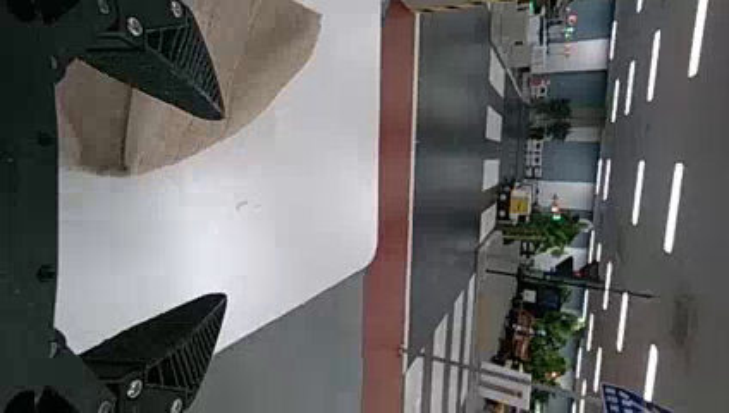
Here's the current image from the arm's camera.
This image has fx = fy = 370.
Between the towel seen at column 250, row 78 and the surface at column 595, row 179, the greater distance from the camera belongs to the surface at column 595, row 179.
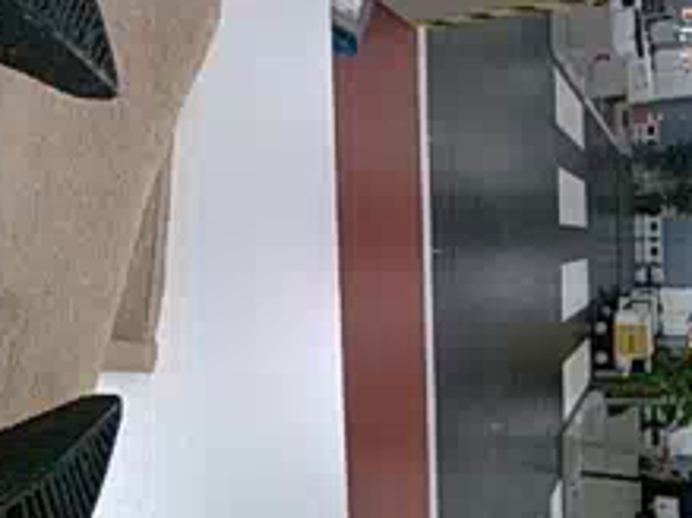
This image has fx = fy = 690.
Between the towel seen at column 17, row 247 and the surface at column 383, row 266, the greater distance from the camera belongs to the surface at column 383, row 266.
